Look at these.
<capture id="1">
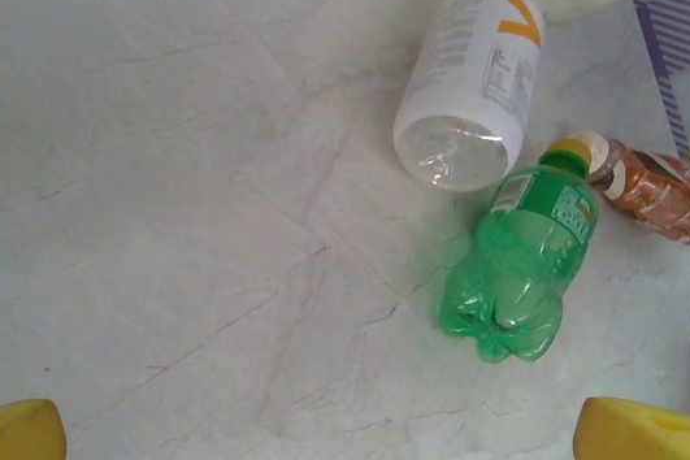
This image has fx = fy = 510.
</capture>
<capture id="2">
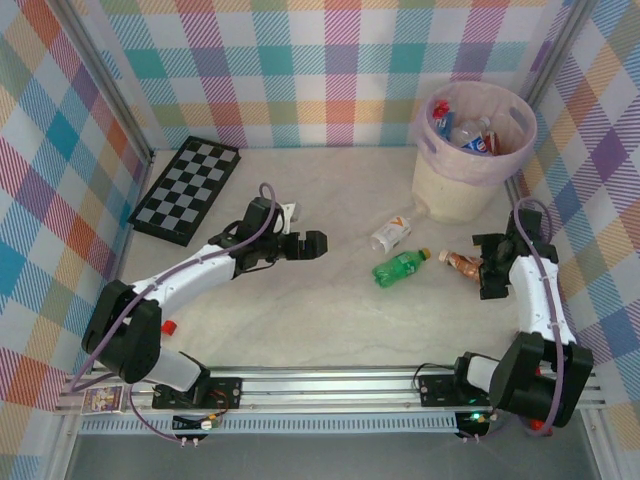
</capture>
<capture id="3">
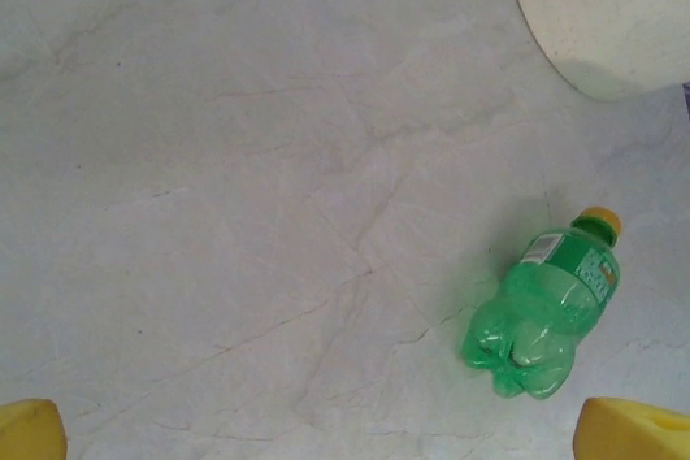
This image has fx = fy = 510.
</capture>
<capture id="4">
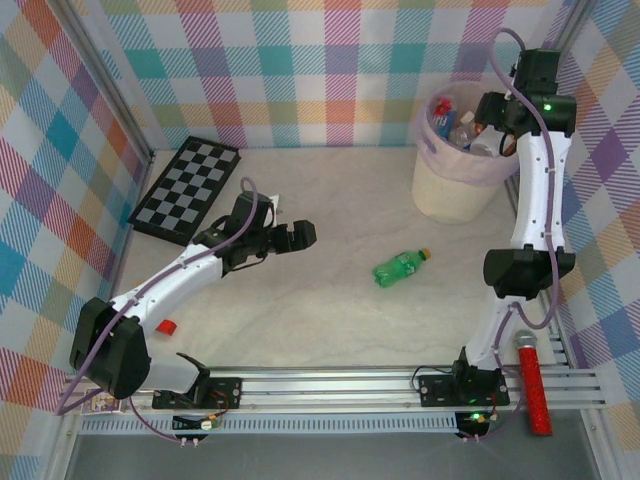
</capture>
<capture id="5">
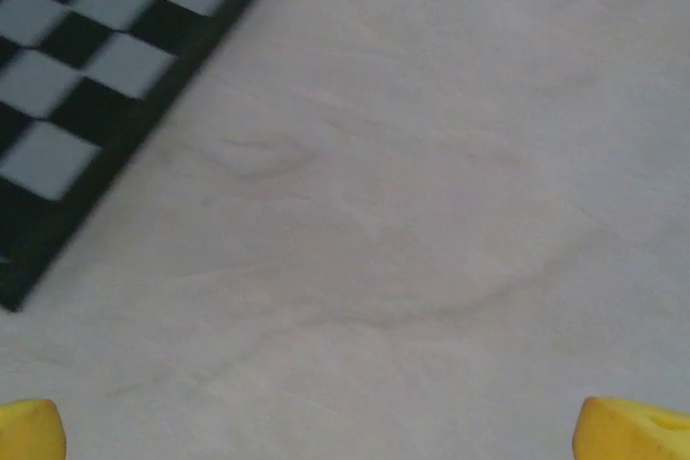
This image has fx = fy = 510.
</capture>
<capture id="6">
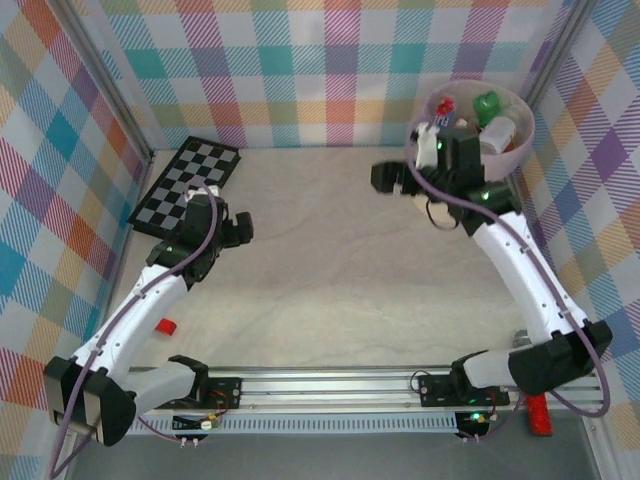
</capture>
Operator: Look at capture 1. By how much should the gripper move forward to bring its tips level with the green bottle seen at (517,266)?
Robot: 15.9 centimeters.
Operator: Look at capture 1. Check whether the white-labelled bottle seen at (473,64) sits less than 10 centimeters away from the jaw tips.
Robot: No.
